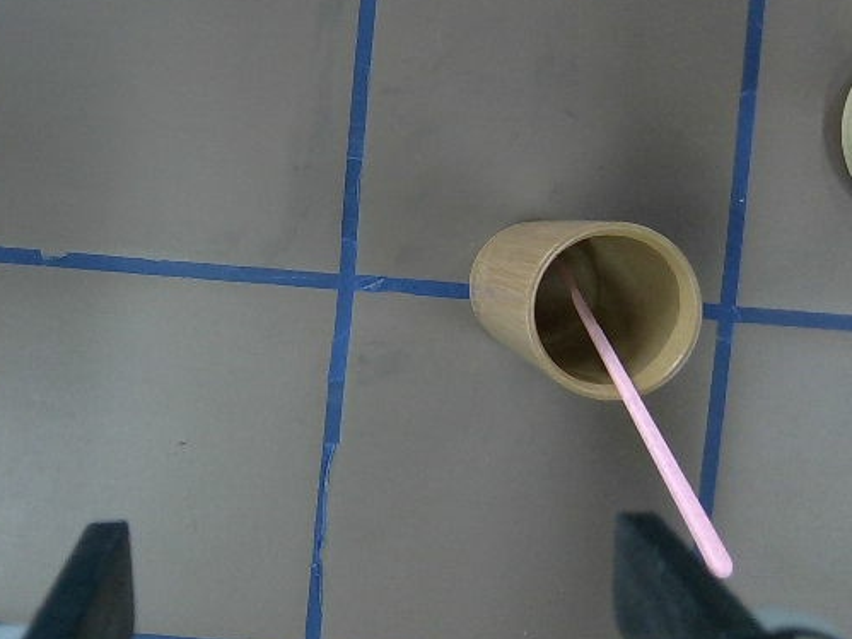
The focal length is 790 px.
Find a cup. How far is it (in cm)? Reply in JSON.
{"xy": [637, 282], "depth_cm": 41.8}
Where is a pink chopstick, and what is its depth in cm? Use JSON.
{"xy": [709, 545], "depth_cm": 29.3}
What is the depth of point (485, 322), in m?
0.463
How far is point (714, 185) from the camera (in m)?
0.487
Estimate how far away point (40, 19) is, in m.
0.484
